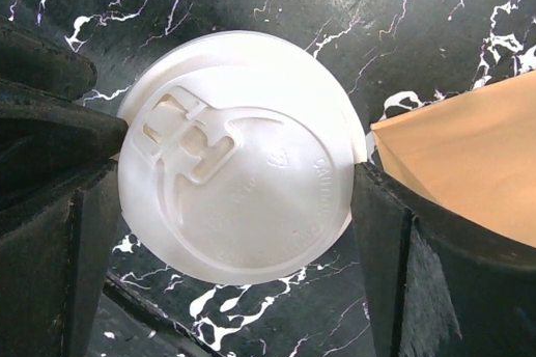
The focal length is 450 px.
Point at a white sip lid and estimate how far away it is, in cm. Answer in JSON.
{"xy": [244, 143], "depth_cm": 13.9}
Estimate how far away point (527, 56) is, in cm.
25.6
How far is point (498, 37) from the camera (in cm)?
25.3
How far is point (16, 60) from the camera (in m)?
0.134
